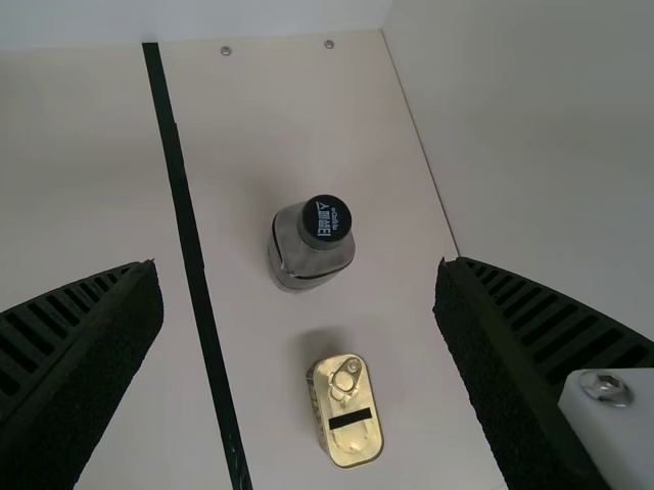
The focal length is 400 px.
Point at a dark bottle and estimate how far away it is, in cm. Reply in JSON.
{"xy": [312, 240], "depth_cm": 29.9}
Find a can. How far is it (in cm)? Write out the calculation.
Location: (351, 438)
Edges: (333, 357), (357, 466)
Span in the image = sqrt((357 - 333)^2 + (466 - 357)^2) = 112 px
Real span ≈ 10.0 cm
Depth = focal length * real span / span in the image = 400 * 10.0 / 112 = 35.7 cm
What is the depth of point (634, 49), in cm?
27.8
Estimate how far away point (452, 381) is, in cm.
45.9
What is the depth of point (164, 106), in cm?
47.1
